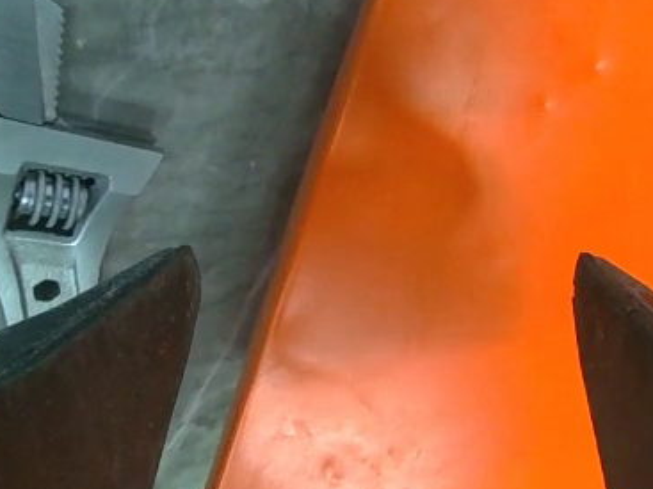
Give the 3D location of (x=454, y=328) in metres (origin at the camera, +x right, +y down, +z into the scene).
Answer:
(0.033, 0.021, 0.193)

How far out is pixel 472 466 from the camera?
0.678ft

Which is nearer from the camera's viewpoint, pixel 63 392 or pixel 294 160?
pixel 63 392

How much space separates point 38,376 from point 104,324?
17mm

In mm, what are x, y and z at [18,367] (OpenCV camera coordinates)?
(-34, 14, 92)

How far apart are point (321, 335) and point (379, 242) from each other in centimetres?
2.7

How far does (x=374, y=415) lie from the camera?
0.20 metres

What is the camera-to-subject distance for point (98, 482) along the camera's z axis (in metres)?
0.11

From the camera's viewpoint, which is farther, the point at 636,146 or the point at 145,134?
the point at 145,134

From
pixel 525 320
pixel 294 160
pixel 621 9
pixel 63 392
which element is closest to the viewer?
pixel 63 392

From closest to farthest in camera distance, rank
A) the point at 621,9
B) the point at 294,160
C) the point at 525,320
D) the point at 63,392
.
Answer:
the point at 63,392, the point at 621,9, the point at 525,320, the point at 294,160

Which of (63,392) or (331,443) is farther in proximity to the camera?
(331,443)

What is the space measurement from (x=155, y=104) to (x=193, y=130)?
1.3 cm

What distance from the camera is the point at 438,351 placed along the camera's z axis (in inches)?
7.65

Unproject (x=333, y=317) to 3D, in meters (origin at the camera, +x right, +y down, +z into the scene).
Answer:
(0.002, 0.017, 0.188)

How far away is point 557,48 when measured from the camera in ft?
0.56

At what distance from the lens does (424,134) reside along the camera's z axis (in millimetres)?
176

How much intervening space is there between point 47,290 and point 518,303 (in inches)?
4.81

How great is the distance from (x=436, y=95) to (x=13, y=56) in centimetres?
9.4

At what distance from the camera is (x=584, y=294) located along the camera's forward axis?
0.447 feet

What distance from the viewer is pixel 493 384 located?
0.20 metres

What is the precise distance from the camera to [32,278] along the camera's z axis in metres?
0.21

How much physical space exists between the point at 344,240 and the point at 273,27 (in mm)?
68
